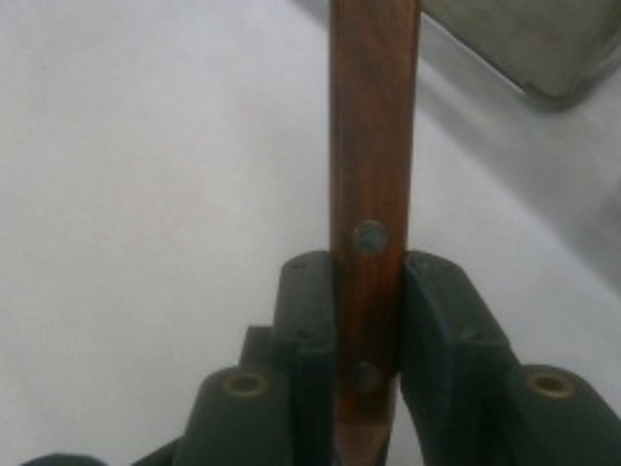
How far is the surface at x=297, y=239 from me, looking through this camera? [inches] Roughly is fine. 6 in
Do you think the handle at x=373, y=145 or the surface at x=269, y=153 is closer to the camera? The handle at x=373, y=145
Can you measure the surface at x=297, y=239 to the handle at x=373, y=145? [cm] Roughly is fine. 8 cm
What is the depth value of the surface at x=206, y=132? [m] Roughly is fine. 0.18 m
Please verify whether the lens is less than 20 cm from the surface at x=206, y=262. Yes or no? Yes
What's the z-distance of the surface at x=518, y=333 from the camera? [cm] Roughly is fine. 14 cm
